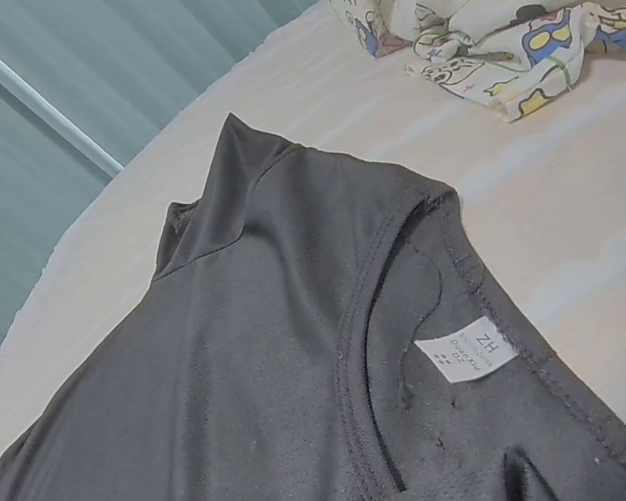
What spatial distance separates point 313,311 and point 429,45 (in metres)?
0.248

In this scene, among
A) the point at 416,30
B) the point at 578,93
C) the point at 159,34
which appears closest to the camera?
the point at 578,93

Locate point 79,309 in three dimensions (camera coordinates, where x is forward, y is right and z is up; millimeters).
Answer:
(492, -333, -70)

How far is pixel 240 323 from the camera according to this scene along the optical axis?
20.7cm

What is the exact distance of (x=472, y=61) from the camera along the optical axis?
0.260 m

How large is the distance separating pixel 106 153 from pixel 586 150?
1.717 meters

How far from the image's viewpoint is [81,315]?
1.526 ft

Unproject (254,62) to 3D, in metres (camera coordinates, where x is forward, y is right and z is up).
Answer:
(0.878, -0.134, 0.441)

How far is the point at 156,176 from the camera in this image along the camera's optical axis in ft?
2.295

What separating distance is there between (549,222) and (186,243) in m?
0.263

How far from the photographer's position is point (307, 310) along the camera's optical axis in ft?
0.586

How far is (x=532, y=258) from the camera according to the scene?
0.134 meters

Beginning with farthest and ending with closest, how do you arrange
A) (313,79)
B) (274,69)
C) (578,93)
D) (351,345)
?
(274,69), (313,79), (578,93), (351,345)

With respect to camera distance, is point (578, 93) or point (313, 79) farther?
point (313, 79)

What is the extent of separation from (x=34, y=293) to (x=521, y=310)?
1311 millimetres

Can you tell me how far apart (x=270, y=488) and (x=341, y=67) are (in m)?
0.432

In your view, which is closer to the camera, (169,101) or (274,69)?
(274,69)

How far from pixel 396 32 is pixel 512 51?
15.2 centimetres

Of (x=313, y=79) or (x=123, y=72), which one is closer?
(x=313, y=79)

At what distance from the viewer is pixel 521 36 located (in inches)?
8.07

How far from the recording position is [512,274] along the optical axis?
13.5 cm

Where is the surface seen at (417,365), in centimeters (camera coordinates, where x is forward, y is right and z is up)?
(13.0, 3.8, -4.0)

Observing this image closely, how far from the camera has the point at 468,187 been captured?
18.1 centimetres
